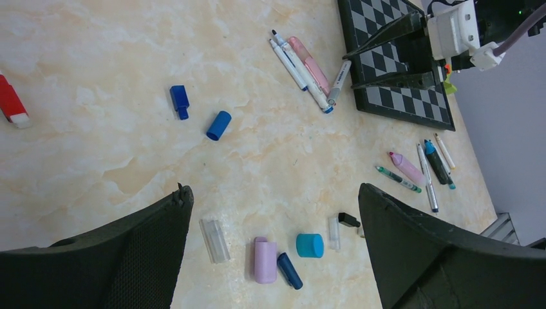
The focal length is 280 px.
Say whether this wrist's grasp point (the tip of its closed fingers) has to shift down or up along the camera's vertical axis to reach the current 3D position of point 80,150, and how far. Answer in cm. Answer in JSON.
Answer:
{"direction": "up", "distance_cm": 2.3}

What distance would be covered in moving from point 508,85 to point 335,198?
61.5cm

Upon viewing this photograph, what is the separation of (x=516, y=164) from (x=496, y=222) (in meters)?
0.155

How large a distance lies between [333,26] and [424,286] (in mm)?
480

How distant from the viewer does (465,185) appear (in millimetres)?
622

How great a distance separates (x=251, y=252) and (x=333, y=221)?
12.3 centimetres

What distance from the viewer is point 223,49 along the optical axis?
13.20 inches

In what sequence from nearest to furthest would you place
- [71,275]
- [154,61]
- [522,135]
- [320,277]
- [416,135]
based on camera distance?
[71,275], [154,61], [320,277], [416,135], [522,135]

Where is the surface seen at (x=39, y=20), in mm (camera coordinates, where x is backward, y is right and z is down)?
(-233, -202, -113)

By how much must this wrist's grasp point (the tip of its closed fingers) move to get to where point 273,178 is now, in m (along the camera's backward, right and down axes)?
(-0.180, -0.005, 0.009)

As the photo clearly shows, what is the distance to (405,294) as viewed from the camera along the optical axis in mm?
95

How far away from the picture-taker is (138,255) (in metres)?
0.089

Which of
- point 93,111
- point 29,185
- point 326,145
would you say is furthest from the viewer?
point 326,145

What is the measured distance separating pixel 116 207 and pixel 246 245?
129 mm

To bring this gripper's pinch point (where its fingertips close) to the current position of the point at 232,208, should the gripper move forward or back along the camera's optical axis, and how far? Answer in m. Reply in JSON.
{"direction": "forward", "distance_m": 0.142}

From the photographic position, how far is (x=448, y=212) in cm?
54.7

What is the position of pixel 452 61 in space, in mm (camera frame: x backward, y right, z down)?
(-283, 180, -96)

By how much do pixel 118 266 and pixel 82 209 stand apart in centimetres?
17.8

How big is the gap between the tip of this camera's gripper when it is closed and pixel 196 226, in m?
0.148

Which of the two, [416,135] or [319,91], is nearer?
[319,91]

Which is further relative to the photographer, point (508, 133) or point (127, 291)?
point (508, 133)

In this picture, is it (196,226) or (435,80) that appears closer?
(196,226)

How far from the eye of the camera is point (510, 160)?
69.4cm

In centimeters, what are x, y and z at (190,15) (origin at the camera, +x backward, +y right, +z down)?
(-32.1, -10.1, -16.1)

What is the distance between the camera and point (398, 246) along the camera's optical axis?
0.099 meters

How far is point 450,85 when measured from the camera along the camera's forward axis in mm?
662

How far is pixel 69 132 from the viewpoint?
0.225m
